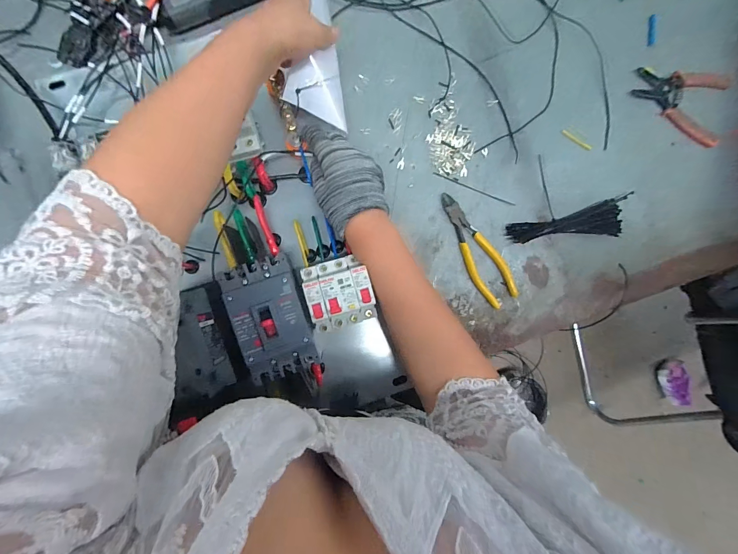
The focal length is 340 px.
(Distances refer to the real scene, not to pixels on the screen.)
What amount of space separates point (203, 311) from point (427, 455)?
0.832 ft

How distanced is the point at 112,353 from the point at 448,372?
277 mm

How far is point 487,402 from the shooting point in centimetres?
31.0

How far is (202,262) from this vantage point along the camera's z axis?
41.7 centimetres

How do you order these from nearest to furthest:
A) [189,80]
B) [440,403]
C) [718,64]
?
[189,80]
[440,403]
[718,64]

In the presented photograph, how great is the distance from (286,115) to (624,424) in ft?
4.972

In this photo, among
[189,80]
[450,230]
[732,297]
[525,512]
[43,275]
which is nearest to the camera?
[43,275]

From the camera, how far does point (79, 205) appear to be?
0.653 feet

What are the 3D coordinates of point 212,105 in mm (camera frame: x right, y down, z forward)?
(-121, -132, 261)

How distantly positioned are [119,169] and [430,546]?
0.936ft

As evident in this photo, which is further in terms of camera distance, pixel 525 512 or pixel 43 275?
pixel 525 512

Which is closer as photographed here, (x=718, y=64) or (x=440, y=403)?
(x=440, y=403)

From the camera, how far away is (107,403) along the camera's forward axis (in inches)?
5.95

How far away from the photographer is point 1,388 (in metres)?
0.141

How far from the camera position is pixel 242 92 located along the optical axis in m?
0.282

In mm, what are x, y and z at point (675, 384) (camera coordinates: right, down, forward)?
(1088, 381, 1200)

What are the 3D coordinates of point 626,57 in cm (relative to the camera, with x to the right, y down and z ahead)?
(38.0, -32.5, 50.1)

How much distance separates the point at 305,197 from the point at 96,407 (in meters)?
0.331

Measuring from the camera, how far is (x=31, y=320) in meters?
0.162

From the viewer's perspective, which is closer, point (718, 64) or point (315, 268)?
point (315, 268)

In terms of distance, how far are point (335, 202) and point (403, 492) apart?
27.4 centimetres

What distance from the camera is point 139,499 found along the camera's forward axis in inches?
6.53

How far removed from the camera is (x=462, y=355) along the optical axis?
1.130 feet
